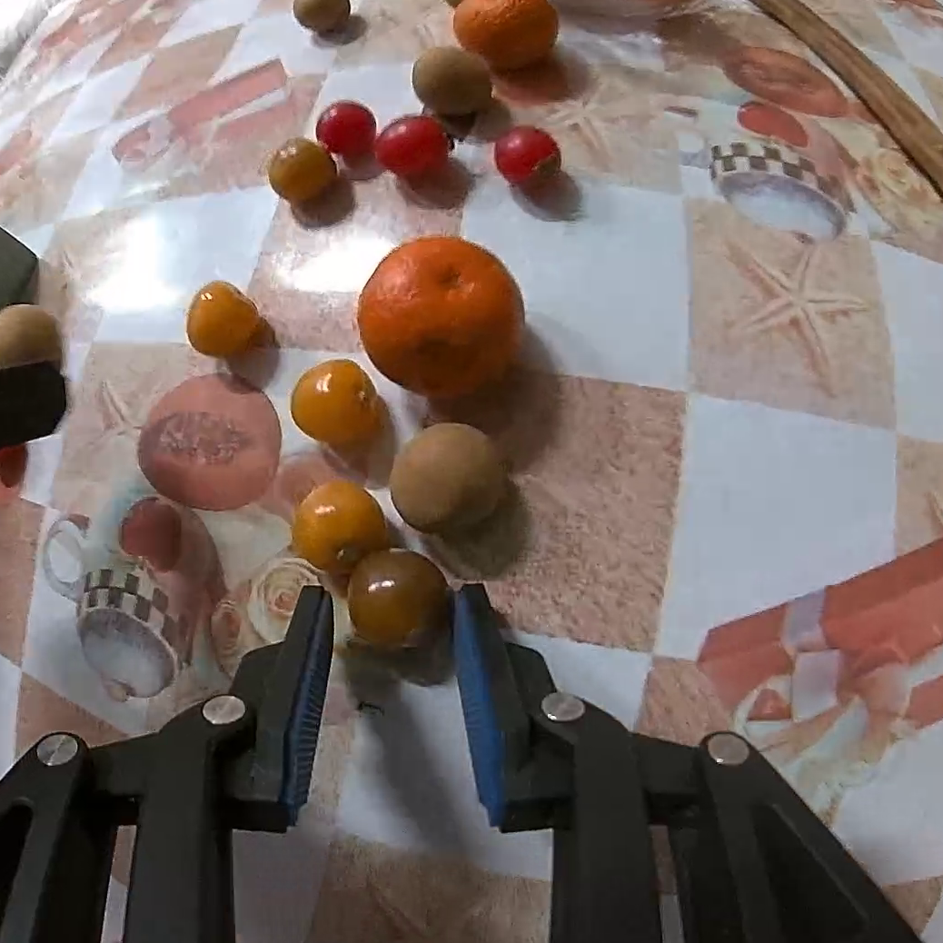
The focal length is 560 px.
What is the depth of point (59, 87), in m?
0.272
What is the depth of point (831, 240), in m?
0.118
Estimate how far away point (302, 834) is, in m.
0.127
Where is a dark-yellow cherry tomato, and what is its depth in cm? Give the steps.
Position in the image: (398, 597)
Edge pixels: (397, 549), (397, 650)
Apparent span = 650 - 549 = 101 px
Physical span: about 2.3 cm
Distance from the camera = focal length * physical span / apparent span = 560 * 2.3 / 101 = 12.8 cm
